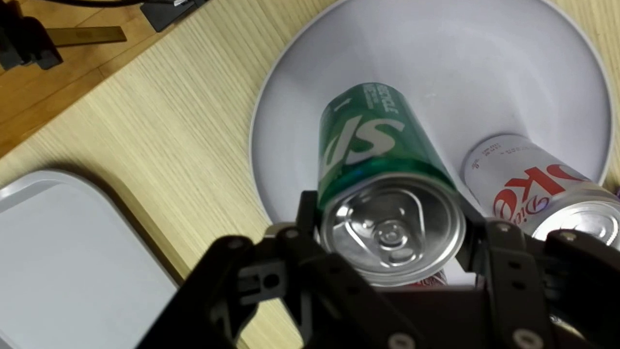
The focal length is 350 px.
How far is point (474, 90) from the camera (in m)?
0.256
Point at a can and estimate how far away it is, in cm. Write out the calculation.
Position in the image: (393, 226)
Edges: (322, 217), (439, 158)
Size in pixels = √((439 - 322)² + (217 - 158)²) = 131 px
Actual size ≈ 5.3 cm
Depth = focal length · actual size / size in pixels = 350 · 5.3 / 131 = 14.2 cm
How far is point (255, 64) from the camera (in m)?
0.267
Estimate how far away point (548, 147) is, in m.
0.266
